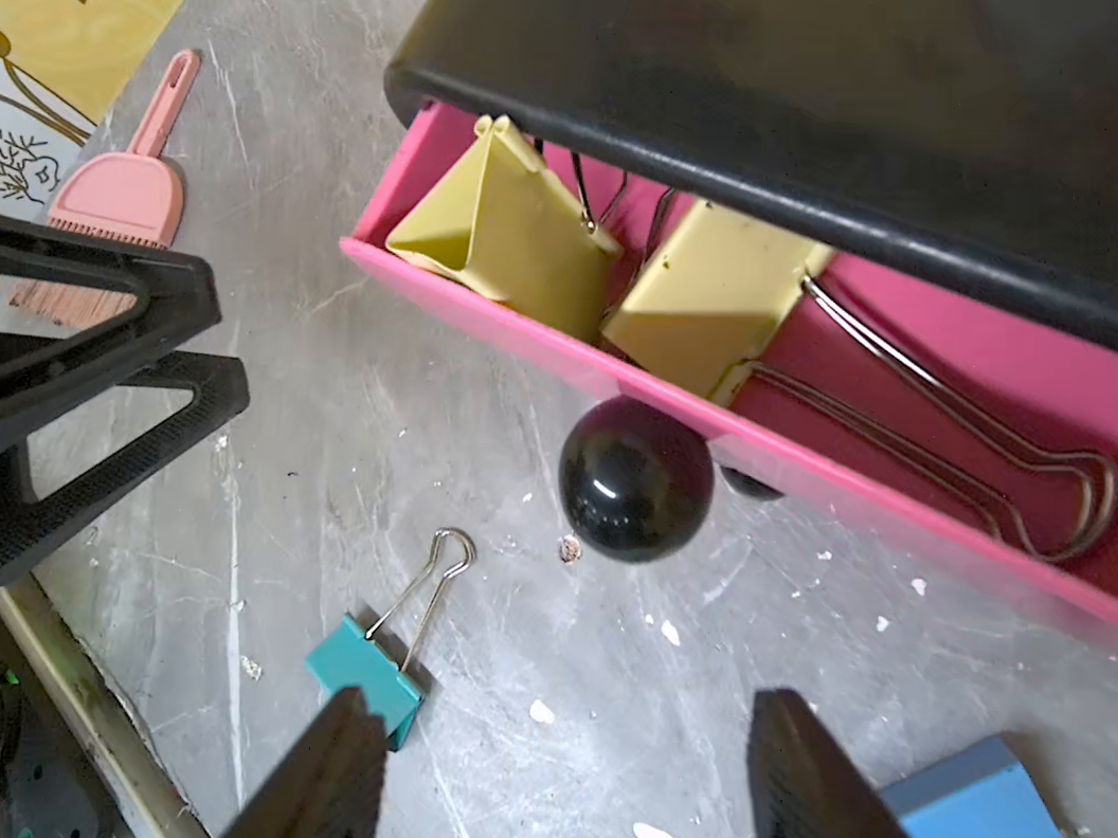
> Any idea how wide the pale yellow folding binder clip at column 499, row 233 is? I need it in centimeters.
Approximately 2.8 centimeters.
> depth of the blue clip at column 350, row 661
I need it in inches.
Approximately 11.9 inches.
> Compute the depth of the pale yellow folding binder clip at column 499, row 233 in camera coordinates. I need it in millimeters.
Approximately 144 millimeters.
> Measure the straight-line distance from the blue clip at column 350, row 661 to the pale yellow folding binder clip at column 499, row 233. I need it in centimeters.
Approximately 23.2 centimeters.
